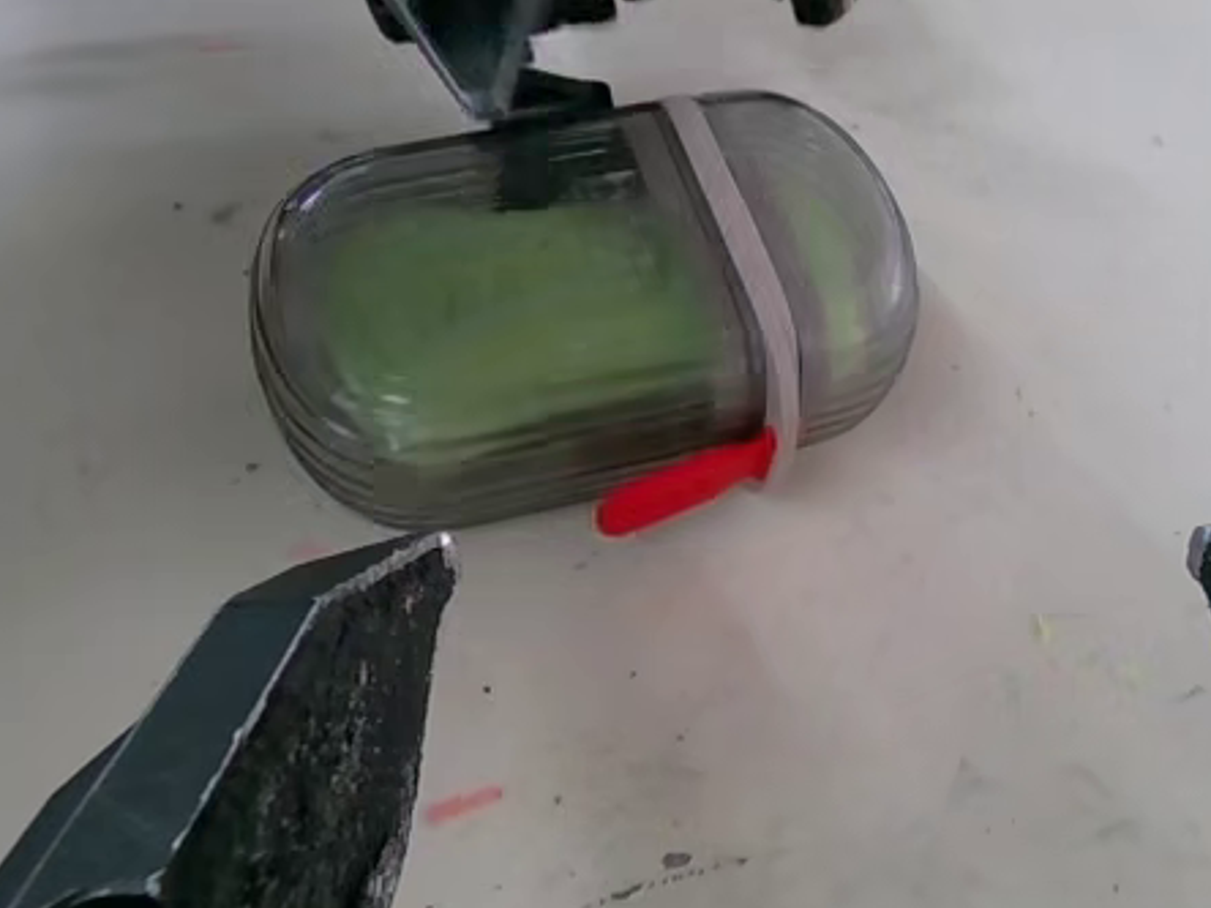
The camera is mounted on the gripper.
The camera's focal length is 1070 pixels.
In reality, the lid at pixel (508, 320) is 7 cm wide.
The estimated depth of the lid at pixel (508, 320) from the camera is 16 cm.
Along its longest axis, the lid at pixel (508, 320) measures 11 cm.
